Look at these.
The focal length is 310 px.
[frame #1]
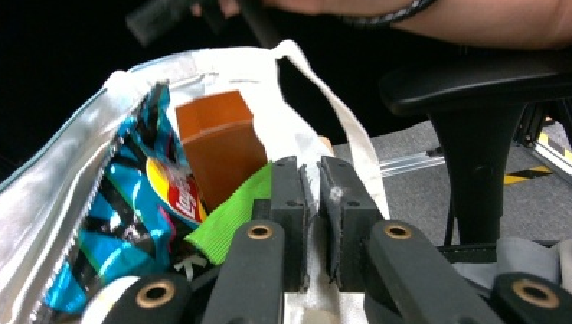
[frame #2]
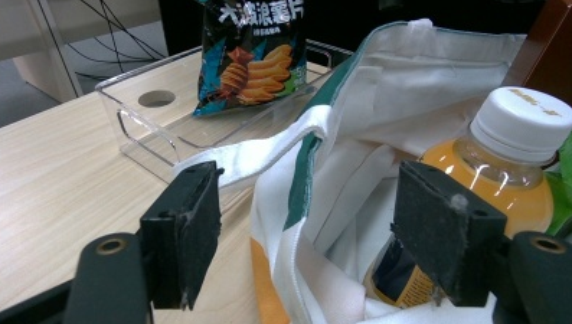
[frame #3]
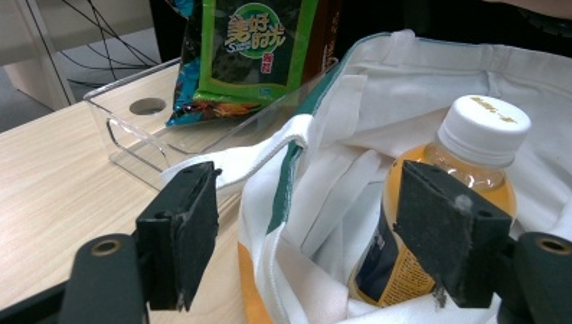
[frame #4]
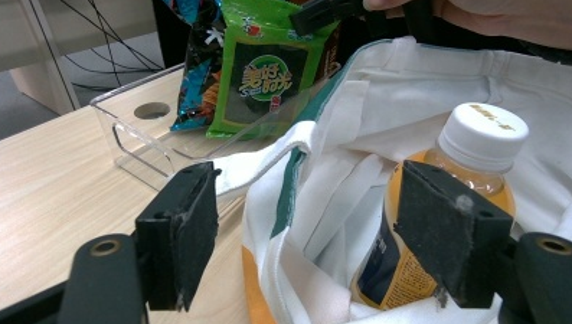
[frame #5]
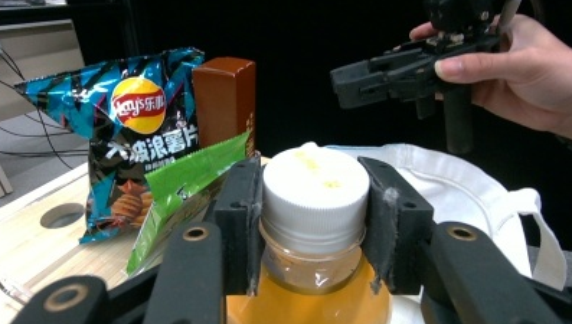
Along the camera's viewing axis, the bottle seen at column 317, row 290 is 78 millimeters out.
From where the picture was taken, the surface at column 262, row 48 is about 1105 millimeters away.
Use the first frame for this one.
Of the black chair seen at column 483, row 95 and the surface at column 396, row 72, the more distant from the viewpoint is the surface at column 396, row 72.
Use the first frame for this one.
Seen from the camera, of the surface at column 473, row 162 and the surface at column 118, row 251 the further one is the surface at column 473, row 162.
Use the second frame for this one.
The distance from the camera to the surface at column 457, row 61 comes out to 287 millimeters.
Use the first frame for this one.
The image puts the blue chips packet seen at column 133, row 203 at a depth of 160 millimeters.
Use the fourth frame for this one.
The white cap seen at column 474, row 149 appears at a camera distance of 128 millimeters.
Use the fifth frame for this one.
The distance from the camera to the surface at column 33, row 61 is 1316 millimeters.
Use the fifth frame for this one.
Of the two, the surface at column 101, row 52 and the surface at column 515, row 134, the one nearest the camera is the surface at column 515, row 134.
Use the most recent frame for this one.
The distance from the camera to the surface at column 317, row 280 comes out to 78 millimeters.
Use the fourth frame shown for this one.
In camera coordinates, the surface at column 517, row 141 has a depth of 122 millimeters.
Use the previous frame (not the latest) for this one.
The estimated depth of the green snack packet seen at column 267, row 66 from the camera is 336 millimeters.
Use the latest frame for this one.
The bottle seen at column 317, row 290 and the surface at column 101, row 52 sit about 1424 millimeters from each other.
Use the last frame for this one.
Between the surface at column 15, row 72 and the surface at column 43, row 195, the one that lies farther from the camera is the surface at column 15, row 72.
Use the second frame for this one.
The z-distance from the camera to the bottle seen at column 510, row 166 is 122 millimeters.
